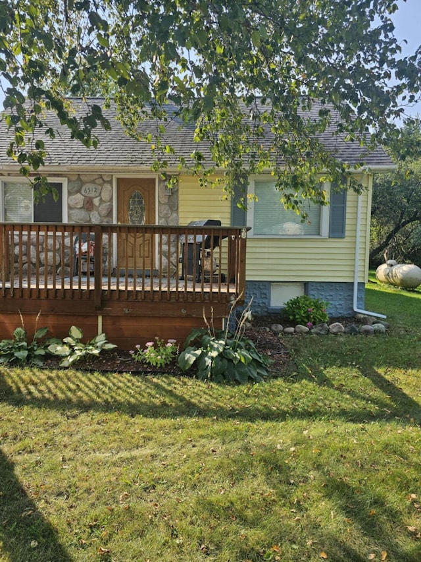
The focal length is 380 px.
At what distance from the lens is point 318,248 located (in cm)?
738

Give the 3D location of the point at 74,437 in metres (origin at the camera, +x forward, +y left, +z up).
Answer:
(2.91, 1.05, -1.20)

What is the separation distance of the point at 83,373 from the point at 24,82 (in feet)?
9.59

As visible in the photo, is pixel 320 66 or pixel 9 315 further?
pixel 9 315

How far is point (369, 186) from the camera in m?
7.27

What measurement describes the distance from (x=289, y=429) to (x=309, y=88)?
3.00 metres

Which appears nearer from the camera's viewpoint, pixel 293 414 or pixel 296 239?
pixel 293 414

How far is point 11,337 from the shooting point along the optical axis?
4.96 metres

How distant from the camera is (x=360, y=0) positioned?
2.81 meters

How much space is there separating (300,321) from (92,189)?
15.4 feet

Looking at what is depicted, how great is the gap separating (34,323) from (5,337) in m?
0.43

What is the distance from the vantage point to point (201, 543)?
1.91 meters

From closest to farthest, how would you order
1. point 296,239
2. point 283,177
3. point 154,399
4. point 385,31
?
point 385,31 → point 154,399 → point 283,177 → point 296,239

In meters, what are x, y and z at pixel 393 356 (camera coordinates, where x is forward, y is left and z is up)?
(5.11, -2.48, -1.02)

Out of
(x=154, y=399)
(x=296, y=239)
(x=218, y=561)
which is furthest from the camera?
(x=296, y=239)

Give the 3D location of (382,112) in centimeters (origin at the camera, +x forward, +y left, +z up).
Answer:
(314, -143, 140)

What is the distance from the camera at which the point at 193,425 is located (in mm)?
3131

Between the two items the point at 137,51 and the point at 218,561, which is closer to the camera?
the point at 218,561

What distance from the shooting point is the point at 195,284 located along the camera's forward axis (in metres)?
5.09

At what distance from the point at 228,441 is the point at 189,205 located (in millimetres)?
5245

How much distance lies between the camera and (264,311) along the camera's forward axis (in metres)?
7.52

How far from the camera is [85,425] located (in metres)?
3.10

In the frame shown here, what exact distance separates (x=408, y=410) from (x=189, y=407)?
6.70ft
